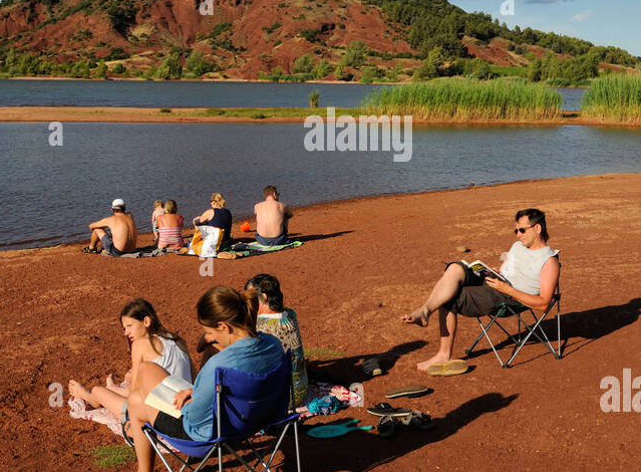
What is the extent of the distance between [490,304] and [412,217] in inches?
401

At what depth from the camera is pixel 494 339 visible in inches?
337

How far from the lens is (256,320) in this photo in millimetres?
5828

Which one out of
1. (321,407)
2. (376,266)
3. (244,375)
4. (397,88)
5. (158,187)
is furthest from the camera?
(397,88)

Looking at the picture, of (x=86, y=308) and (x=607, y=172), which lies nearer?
(x=86, y=308)

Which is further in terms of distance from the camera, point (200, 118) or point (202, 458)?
point (200, 118)

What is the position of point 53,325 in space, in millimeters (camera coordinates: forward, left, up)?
(9451, 3234, -1075)

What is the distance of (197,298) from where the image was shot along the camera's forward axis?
1093 cm

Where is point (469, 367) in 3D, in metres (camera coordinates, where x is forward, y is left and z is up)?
(7.61, -1.51, -1.31)

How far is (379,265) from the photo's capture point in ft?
40.4

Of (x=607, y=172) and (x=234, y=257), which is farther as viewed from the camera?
(x=607, y=172)

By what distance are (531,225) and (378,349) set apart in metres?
2.14

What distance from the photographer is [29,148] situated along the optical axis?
118 ft

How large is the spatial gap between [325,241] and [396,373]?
769cm

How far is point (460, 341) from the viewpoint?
27.5 ft

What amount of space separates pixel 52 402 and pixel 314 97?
53.5 m

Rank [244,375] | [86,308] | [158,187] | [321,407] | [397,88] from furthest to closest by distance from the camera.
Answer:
1. [397,88]
2. [158,187]
3. [86,308]
4. [321,407]
5. [244,375]

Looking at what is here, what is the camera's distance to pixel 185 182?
2652cm

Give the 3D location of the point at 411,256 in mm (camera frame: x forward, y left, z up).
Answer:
(12855, -1569, -340)

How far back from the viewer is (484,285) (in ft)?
24.9

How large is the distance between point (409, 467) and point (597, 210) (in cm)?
1282

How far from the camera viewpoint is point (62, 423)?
6666 mm

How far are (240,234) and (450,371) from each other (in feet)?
32.1
